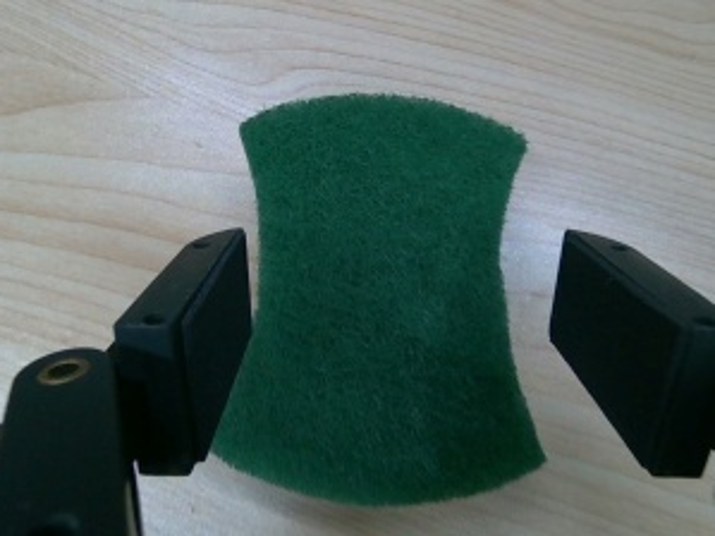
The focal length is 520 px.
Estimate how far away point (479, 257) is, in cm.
14.3
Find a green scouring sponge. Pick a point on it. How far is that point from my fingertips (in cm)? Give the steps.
Where the fingertips would meet: at (401, 278), depth ~ 11.2 cm
Green scouring sponge: at (376, 417), depth ~ 13.3 cm
Forward = object depth - fingertip depth = 13.3 - 11.2 = 2.1 cm
Right of the fingertips ~ -0.5 cm
Down from the fingertips ~ 3.7 cm
Distance = sqrt(forward**2 + right**2 + down**2) = sqrt(2.1**2 + (-0.5)**2 + 3.7**2) = 4.3 cm
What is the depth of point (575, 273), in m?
0.10
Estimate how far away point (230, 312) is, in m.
0.09
